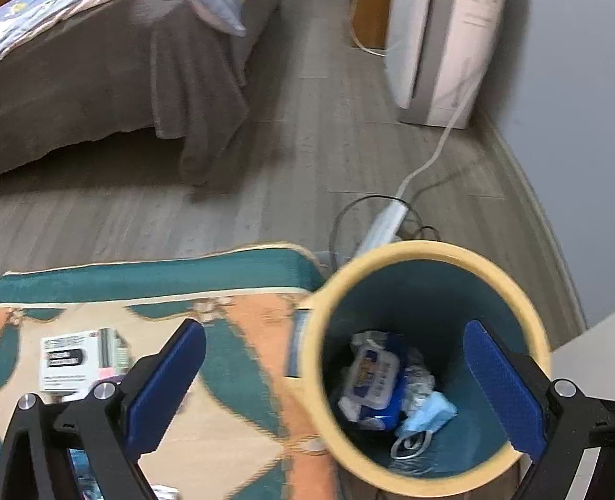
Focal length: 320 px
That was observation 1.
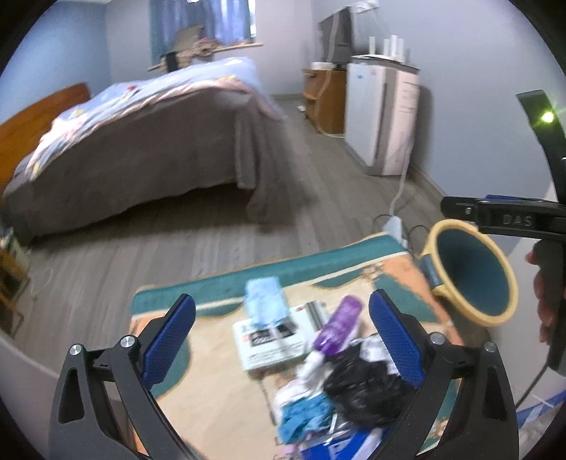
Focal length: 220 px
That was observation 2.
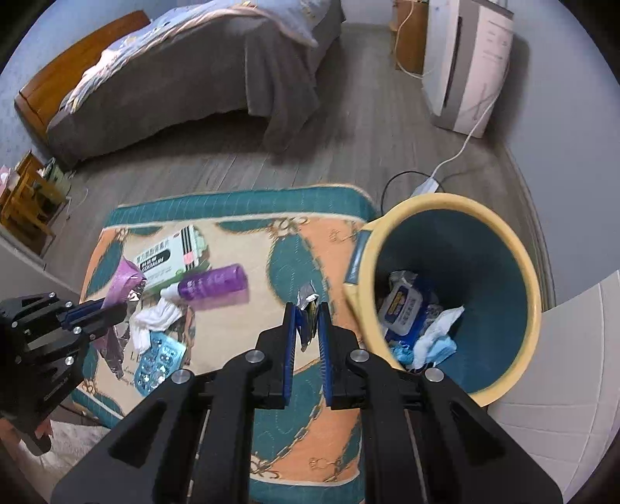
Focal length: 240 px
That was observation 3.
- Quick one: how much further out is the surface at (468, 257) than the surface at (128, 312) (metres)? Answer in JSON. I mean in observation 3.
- {"result_m": 0.165}
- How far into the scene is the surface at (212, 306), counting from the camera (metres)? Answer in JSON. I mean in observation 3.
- {"result_m": 0.280}
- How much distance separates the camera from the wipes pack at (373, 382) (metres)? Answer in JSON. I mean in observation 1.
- {"result_m": 0.416}
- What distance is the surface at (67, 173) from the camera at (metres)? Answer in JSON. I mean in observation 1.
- {"result_m": 0.829}
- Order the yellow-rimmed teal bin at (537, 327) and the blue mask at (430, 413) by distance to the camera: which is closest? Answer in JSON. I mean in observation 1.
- {"result": "yellow-rimmed teal bin"}
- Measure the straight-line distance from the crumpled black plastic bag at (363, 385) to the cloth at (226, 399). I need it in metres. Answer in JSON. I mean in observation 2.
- {"result_m": 0.177}
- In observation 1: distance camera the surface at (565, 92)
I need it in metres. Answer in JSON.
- {"result_m": 0.458}
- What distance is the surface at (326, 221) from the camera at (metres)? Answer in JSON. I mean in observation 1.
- {"result_m": 0.696}
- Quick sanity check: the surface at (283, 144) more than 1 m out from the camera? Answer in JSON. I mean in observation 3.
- {"result": false}
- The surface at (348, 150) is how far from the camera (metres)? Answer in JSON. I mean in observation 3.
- {"result_m": 0.707}
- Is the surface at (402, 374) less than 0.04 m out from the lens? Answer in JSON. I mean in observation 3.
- {"result": false}
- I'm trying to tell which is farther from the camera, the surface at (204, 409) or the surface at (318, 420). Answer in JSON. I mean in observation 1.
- {"result": "surface at (204, 409)"}
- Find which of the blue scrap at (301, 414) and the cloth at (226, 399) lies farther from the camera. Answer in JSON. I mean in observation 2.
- {"result": "cloth"}
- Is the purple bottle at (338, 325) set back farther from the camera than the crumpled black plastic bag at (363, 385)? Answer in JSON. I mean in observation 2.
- {"result": true}
